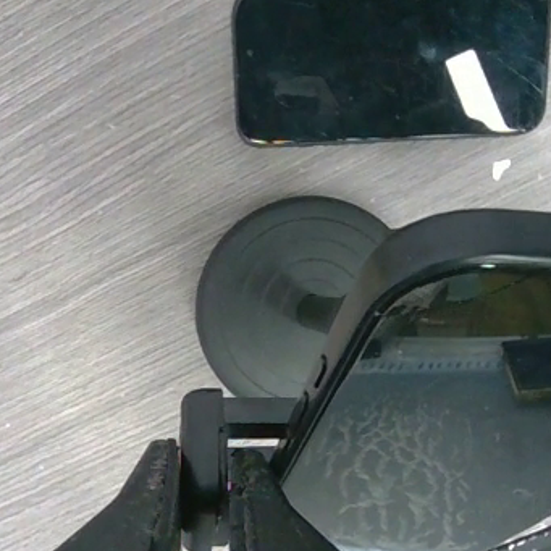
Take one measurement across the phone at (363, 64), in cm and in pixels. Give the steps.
Physical size: about 14.6 cm
Endpoints: (234, 68), (546, 59)
Size in pixels = sqrt((546 - 234)^2 + (68 - 59)^2) = 312 px
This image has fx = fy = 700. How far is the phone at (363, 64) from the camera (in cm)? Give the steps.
Depth = focal length * physical size / size in pixels = 700 * 14.6 / 312 = 32.8 cm
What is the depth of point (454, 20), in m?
0.322
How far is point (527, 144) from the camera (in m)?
0.339
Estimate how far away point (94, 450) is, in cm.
39.3
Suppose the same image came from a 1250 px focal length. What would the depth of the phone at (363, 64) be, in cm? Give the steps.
Depth = focal length * physical size / size in pixels = 1250 * 14.6 / 312 = 58.5 cm
